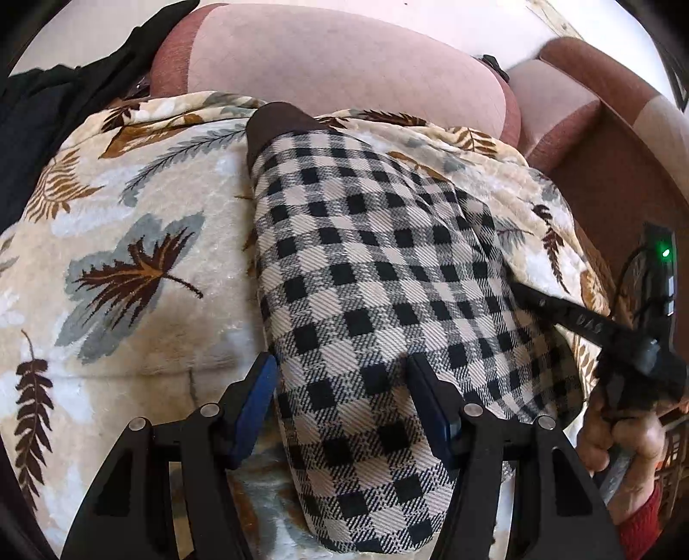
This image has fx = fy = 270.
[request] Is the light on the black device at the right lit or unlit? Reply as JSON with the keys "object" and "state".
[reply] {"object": "light on the black device", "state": "lit"}
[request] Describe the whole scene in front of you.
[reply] A black-and-cream checked fabric item with a dark band at one end lies on a leaf-patterned cover, with pink and brown upholstered cushions behind it. Black fabric is at the upper left, and your black gripper fingers reach in from the bottom. On the right, a person's hand holds a black device with a green light.
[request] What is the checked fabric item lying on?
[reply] The checked fabric item is lying on a cover with a leaf pattern.
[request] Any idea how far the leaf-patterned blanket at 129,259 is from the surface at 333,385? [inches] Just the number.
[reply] 7.8
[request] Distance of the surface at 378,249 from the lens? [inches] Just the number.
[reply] 6.2
